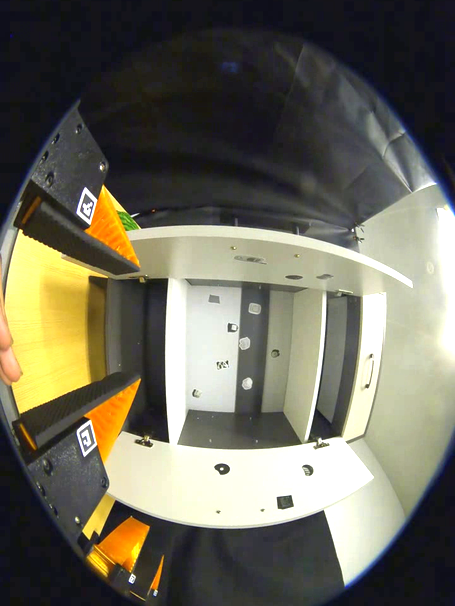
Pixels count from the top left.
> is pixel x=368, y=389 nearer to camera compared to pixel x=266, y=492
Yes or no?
no
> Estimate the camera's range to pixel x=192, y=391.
0.696 m
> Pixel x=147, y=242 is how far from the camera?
0.224 m
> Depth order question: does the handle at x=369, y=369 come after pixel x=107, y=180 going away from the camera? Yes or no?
no
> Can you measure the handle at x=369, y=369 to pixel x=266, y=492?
0.477 m
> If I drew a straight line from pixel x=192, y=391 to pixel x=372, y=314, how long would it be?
0.752 m
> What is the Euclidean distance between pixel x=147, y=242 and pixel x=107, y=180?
0.775 m
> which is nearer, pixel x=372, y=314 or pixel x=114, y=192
pixel x=372, y=314
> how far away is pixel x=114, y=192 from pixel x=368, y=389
1.372 m
